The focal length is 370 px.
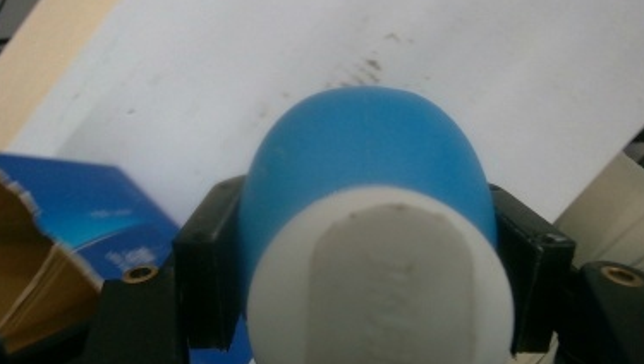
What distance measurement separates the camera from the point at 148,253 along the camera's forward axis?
12.29 inches

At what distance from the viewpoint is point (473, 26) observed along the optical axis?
14.72 inches

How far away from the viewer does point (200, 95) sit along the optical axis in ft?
1.32

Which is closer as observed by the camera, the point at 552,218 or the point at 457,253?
the point at 457,253

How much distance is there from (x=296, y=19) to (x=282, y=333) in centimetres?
38.3

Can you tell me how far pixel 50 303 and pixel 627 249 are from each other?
24.60 inches

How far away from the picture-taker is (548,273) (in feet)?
0.25

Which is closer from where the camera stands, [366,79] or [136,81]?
[366,79]

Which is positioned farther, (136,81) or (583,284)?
(136,81)

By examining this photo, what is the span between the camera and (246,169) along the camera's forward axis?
1.300ft

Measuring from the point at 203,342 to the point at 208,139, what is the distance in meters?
0.34

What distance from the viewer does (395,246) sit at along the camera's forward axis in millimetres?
59

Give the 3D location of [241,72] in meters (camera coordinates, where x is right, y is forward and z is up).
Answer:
(-0.086, 0.397, 0.115)

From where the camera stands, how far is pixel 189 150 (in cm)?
40.2

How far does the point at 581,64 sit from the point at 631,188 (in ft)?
0.71

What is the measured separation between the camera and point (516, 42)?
370 millimetres

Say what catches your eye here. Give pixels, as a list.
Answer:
- bottle (366,182)

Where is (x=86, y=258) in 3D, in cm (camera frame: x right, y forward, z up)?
(-16.1, 25.1, -5.2)
